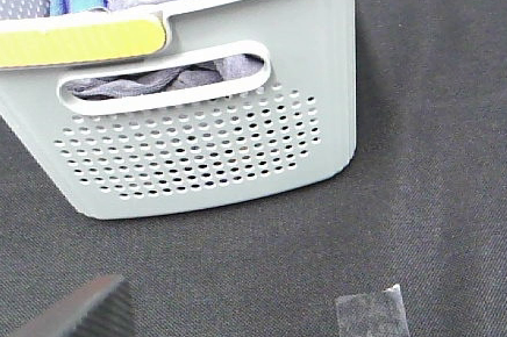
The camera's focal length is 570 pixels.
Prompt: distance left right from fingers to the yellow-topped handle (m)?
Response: 0.135 to the left

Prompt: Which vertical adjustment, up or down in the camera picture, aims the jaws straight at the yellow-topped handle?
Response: up

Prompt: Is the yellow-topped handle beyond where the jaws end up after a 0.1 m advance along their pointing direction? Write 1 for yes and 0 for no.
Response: 1

